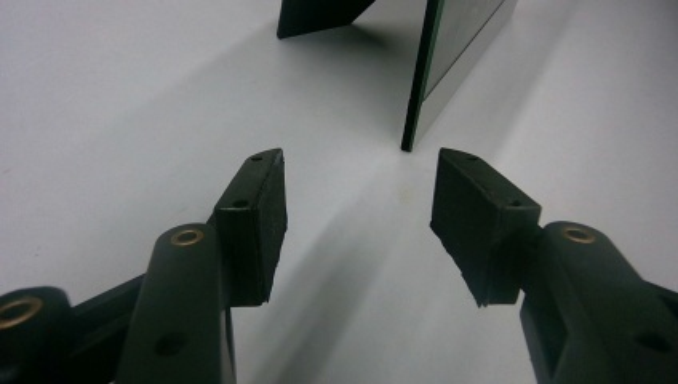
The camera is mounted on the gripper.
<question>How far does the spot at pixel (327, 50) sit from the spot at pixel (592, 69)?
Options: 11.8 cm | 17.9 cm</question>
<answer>17.9 cm</answer>
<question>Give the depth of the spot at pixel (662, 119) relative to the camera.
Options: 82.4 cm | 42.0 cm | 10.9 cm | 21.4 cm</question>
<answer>21.4 cm</answer>
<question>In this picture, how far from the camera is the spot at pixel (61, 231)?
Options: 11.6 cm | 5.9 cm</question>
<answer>11.6 cm</answer>
